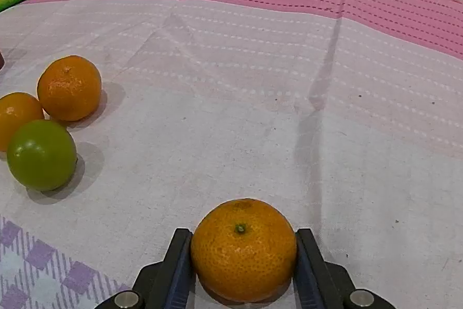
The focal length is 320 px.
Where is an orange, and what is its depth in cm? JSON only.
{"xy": [245, 241], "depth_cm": 10.1}
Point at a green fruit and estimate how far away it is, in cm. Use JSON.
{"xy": [42, 149], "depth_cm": 12.5}
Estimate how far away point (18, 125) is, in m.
0.14
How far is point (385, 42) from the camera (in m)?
0.23
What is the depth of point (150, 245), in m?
0.13
